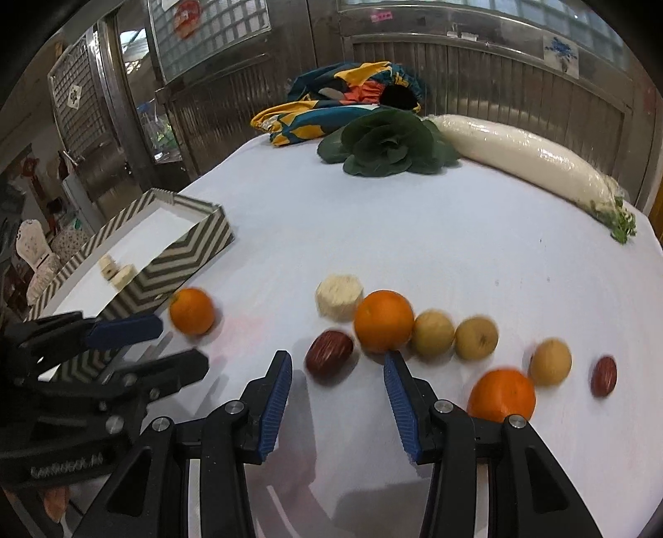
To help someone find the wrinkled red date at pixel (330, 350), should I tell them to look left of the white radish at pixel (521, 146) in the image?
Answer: yes
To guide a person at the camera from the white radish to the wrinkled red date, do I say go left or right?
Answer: left
